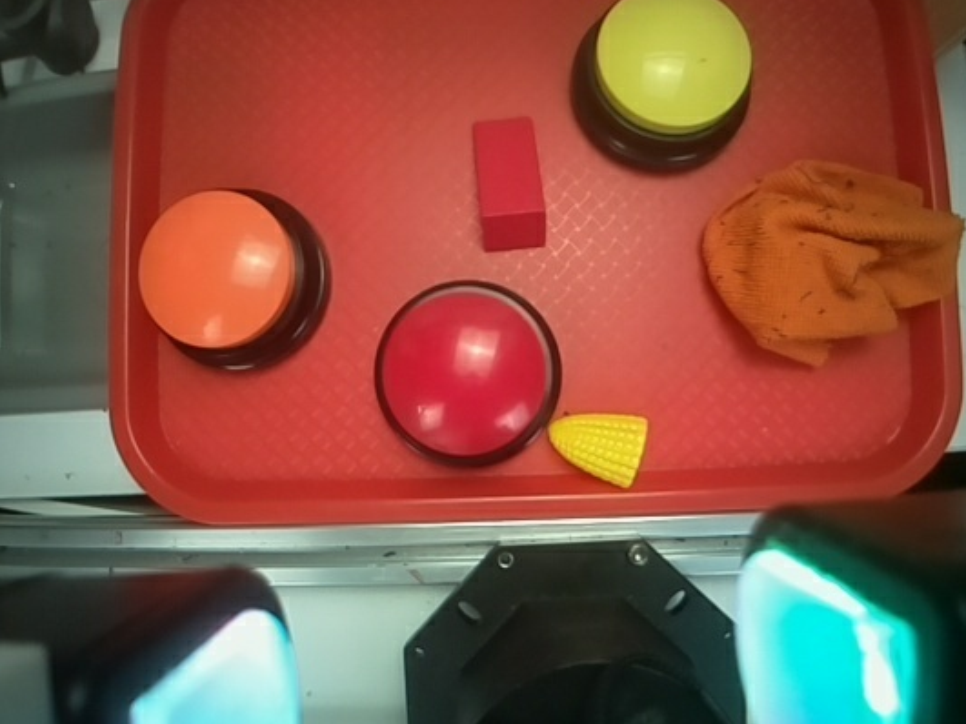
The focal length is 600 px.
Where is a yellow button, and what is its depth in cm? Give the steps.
Location: (670, 62)
Edges: (595, 60), (752, 60)
Size in the image = 752 - 595 = 157 px
Real size ~ 7.2 cm
Distance = focal length * real size / size in the image = 600 * 7.2 / 157 = 27.5 cm
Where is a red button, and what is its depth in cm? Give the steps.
Location: (462, 368)
Edges: (402, 308), (532, 438)
Size in the image = sqrt((532 - 402)**2 + (438 - 308)**2) = 184 px
Real size ~ 8.1 cm
Distance = focal length * real size / size in the image = 600 * 8.1 / 184 = 26.4 cm
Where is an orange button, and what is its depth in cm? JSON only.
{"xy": [219, 270], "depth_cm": 25.7}
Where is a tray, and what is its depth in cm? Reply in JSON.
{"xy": [515, 488], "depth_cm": 28.3}
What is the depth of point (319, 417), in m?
0.290
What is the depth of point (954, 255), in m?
0.276
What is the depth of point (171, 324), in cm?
25.7
